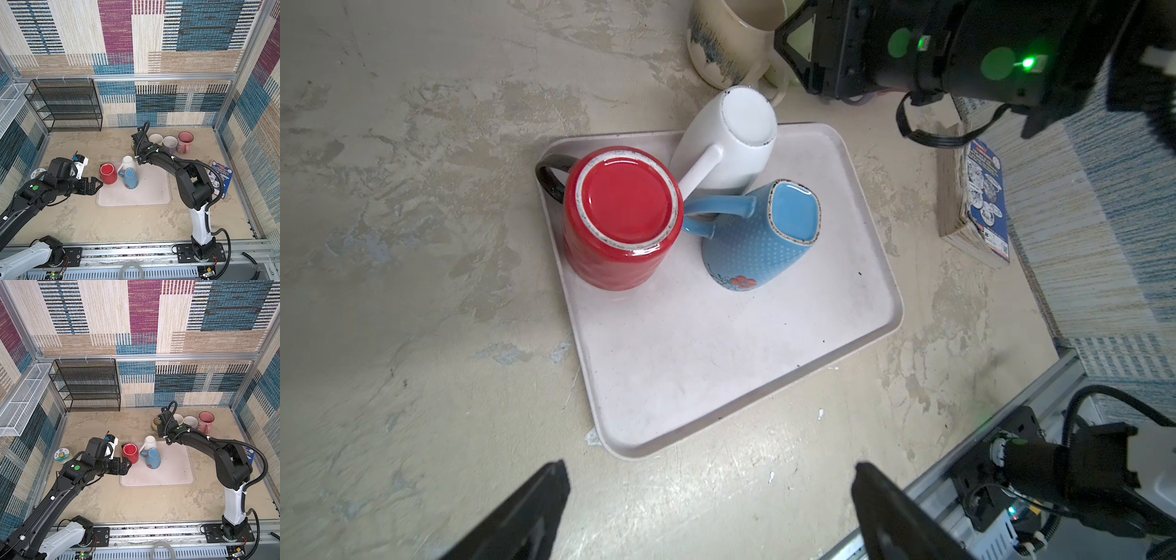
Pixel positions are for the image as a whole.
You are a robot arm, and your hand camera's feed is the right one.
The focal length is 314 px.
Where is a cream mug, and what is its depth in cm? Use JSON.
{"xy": [725, 43], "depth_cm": 33.4}
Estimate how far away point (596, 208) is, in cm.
19.7
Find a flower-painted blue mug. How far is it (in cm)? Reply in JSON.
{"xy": [764, 237], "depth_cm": 24.3}
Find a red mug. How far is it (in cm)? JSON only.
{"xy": [624, 213], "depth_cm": 20.2}
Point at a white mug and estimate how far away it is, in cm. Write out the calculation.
Location: (736, 140)
Opposite edges: (692, 120), (759, 174)
Size in the image = √((759 - 692)² + (174 - 120)²) = 86 px
Physical size ≈ 6.9 cm
Distance from the camera = focal length × physical size / size in the image = 314 × 6.9 / 86 = 25.2 cm
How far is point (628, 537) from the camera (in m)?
0.25
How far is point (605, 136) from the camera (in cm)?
29.0
